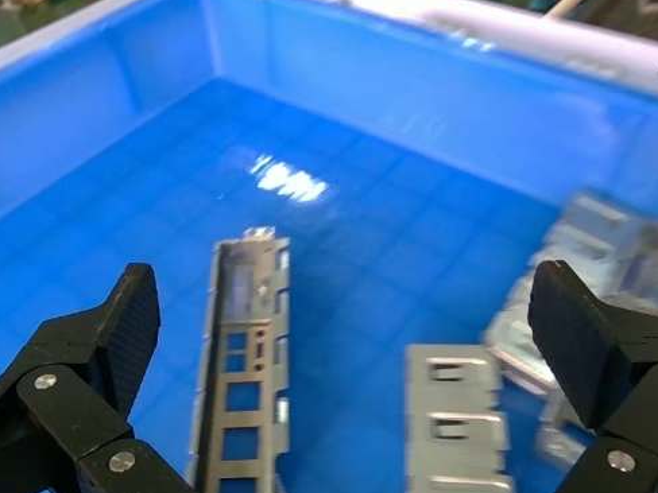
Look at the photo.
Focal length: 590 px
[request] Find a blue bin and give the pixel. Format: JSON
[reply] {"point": [4, 136]}
